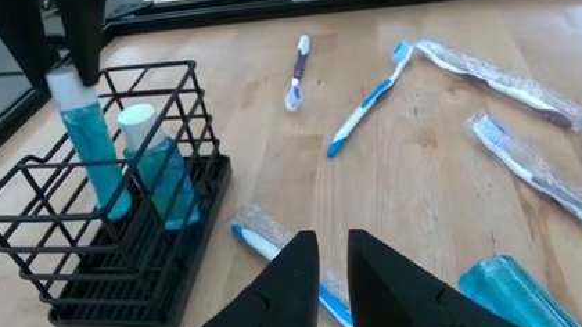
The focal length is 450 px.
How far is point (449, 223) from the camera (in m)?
0.29
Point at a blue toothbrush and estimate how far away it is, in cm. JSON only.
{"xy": [401, 56], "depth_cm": 46.3}
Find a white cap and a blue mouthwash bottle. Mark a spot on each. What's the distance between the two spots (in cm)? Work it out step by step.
White cap: pixel (75, 94), depth ≈ 23.9 cm
Blue mouthwash bottle: pixel (136, 119), depth ≈ 25.8 cm
Difference across the image ≈ 2.9 cm
Depth difference = 25.8 - 23.9 = 1.9 cm
Straight-line distance = √(difference across the image² + depth difference²) = √(2.9² + 1.9²) = 3.5 cm
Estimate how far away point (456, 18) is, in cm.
53.0
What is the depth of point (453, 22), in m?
0.52
